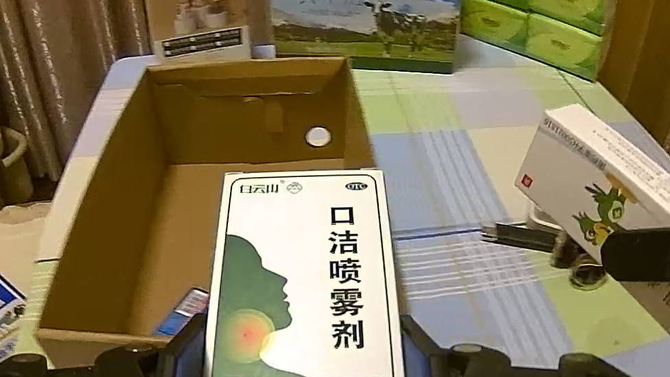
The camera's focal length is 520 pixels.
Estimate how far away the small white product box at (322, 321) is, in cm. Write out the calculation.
Physical size ≈ 5.3 cm
Edges: (207, 321), (398, 321)
Size in the image = 398 - 207 = 191 px
Distance = focal length * physical size / size in the image = 520 * 5.3 / 191 = 14.4 cm
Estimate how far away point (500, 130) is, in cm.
63.9
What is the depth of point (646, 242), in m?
0.15
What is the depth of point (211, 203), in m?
0.54
